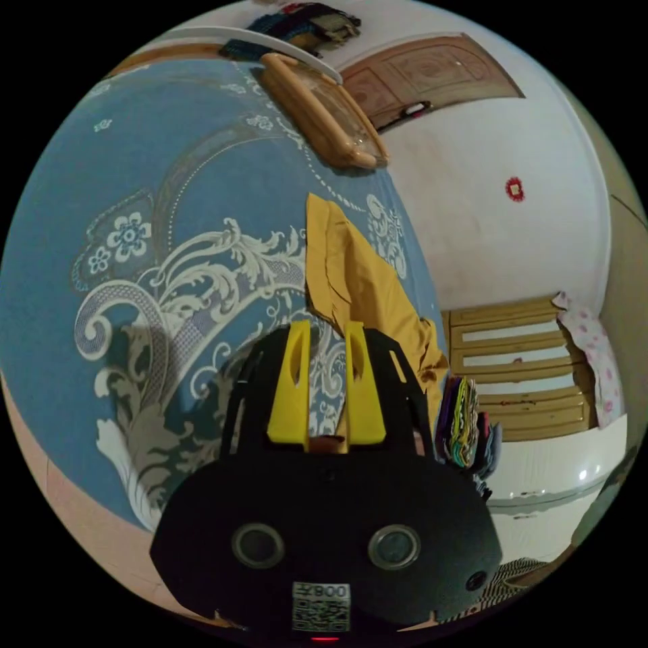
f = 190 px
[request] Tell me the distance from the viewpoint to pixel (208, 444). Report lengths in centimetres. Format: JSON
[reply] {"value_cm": 14.2}
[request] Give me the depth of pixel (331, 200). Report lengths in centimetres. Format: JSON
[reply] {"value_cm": 33.3}
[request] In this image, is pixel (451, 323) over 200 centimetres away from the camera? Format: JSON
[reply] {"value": true}
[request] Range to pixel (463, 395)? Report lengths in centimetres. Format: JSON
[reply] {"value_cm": 95.9}
